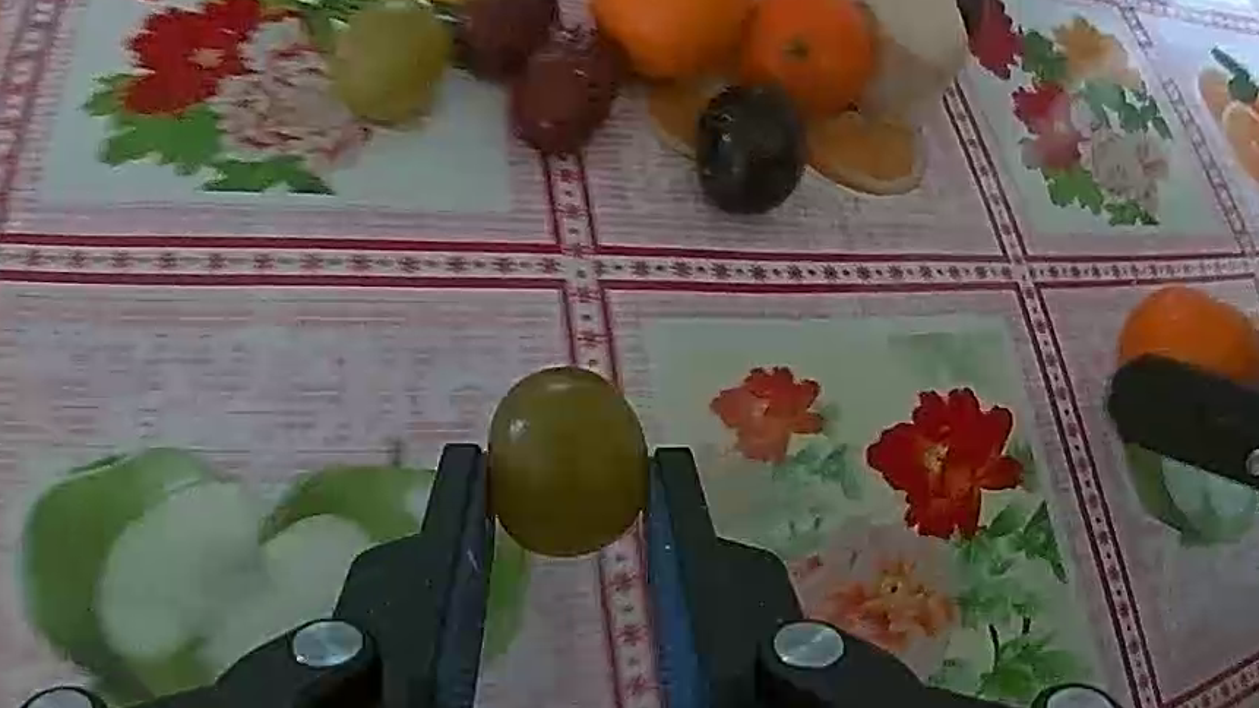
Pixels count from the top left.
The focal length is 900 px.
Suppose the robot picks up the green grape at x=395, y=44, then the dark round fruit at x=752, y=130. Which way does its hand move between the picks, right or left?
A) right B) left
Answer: A)
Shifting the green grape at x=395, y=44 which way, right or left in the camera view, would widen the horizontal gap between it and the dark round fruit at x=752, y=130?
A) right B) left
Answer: B)
